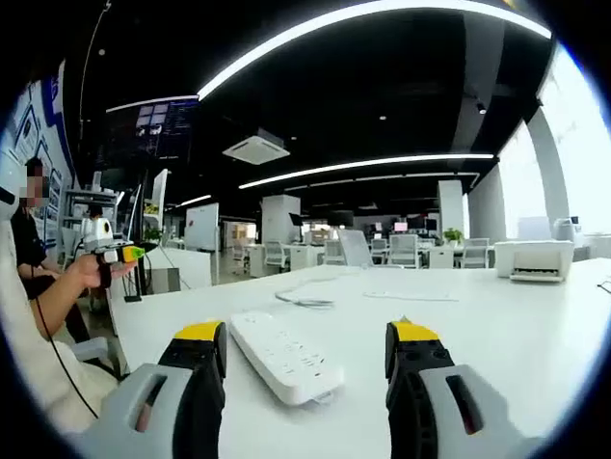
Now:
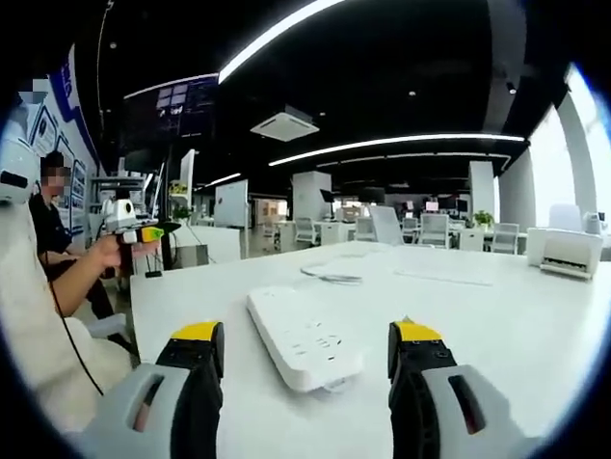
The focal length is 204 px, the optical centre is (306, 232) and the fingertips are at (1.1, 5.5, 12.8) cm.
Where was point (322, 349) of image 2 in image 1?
[308, 367]
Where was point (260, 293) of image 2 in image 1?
[241, 319]
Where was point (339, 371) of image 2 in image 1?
[326, 385]
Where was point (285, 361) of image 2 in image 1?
[277, 378]
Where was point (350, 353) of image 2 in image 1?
[333, 369]
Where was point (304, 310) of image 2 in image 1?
[284, 333]
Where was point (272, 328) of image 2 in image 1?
[258, 350]
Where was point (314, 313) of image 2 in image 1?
[295, 337]
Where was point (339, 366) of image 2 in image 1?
[325, 381]
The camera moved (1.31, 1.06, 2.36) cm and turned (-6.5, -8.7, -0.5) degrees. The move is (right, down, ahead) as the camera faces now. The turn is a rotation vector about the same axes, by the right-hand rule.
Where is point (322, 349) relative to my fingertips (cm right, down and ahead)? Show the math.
In image 1: (308, 367)
Lens distortion: too large to triangulate
Depth by eye ≈ 15.5 cm
Right of the camera ≈ 1.4 cm
Down from the camera ≈ 10.0 cm
From the fingertips = (right, down, depth) - fingertips = (1.4, 10.0, 15.5) - (1.1, 5.5, 12.8) = (0.3, 4.5, 2.7) cm
Between the fingers? no
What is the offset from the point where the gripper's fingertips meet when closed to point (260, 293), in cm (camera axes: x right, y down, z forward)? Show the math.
In image 1: (241, 319)
Lens distortion: too large to triangulate
Depth by eye ≈ 29.9 cm
Right of the camera ≈ -7.0 cm
Down from the camera ≈ 9.3 cm
From the fingertips = (right, down, depth) - fingertips = (-7.0, 9.3, 29.9) - (1.1, 5.5, 12.8) = (-8.1, 3.8, 17.1) cm
Between the fingers? no
